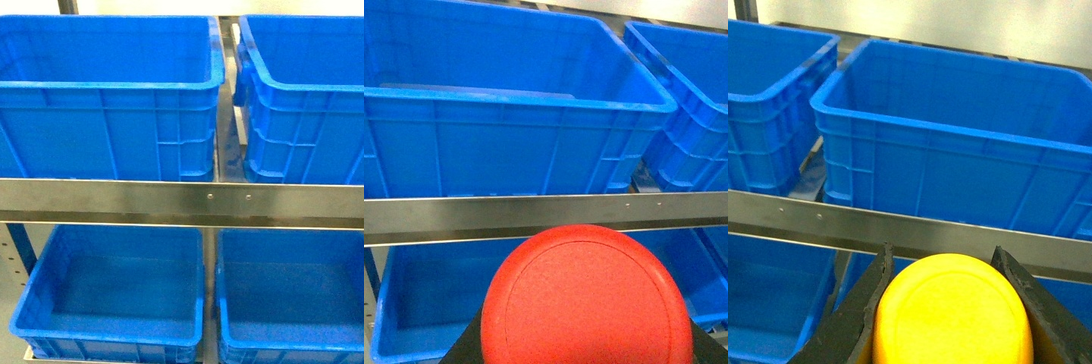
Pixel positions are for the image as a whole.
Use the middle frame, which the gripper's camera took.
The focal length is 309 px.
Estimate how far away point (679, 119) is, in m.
0.439
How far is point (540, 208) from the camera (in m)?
0.427
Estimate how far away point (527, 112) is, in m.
0.323
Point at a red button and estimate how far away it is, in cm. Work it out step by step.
Pixel: (586, 299)
Edges: (487, 294), (681, 294)
Span in the image = 681 - 487 = 194 px
Real span ≈ 4.4 cm
Depth = focal length · real span / span in the image = 309 · 4.4 / 194 = 7.0 cm
